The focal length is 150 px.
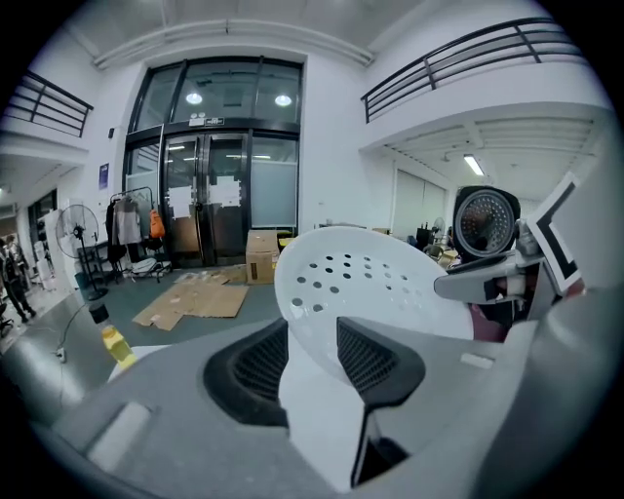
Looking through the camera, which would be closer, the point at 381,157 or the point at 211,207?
the point at 211,207

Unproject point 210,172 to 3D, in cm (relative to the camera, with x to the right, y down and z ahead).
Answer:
(-171.1, -129.6, 210.4)

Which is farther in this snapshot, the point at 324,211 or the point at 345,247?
the point at 324,211

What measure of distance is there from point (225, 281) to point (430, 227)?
5.937 m

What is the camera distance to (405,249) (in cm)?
15.9

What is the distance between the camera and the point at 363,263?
0.545 feet

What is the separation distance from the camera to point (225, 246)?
251.3 cm

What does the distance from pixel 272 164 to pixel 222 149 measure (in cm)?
93.7

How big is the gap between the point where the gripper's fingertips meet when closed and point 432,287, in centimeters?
13.5

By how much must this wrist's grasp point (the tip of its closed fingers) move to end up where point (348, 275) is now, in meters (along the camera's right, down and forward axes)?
(0.035, -0.023, 0.045)

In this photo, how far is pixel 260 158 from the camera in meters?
2.361

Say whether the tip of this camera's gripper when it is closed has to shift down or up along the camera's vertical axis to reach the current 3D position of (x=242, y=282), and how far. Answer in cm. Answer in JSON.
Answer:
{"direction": "down", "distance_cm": 46.5}

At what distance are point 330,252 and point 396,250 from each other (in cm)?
8.4

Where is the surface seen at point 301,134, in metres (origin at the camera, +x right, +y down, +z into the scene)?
(-0.126, -2.059, 2.292)

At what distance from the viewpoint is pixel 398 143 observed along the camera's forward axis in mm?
2434

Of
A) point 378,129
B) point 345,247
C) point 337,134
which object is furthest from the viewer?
point 337,134

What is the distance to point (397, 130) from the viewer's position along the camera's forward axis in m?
1.673

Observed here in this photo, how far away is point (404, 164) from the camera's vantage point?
10.094 feet

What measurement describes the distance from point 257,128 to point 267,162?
26.11 inches

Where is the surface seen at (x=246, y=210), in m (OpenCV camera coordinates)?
(-1.125, -0.674, 2.480)

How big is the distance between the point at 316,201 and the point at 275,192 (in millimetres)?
786

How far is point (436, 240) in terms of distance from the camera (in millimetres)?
4021

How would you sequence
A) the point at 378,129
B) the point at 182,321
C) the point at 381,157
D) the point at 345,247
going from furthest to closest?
the point at 381,157
the point at 378,129
the point at 182,321
the point at 345,247

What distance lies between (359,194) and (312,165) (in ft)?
3.706

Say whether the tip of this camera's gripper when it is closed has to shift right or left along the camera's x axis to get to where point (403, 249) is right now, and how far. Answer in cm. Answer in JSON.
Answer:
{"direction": "right", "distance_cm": 10.7}

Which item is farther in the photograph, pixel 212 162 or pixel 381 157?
pixel 381 157

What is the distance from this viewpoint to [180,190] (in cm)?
198.2
